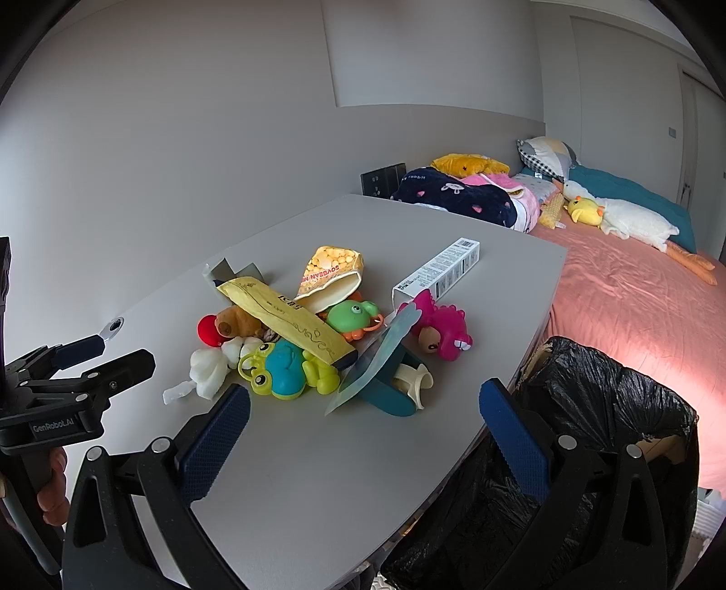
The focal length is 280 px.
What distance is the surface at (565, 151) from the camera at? 129.3 centimetres
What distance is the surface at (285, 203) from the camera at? 52.5 centimetres
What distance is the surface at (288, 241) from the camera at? 45.0 centimetres
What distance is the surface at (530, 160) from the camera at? 134.6 centimetres
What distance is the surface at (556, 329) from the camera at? 66.5 centimetres
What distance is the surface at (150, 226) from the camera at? 34.8 centimetres
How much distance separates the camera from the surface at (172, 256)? 39.8 centimetres
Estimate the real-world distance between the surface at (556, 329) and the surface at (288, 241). 73.3 centimetres
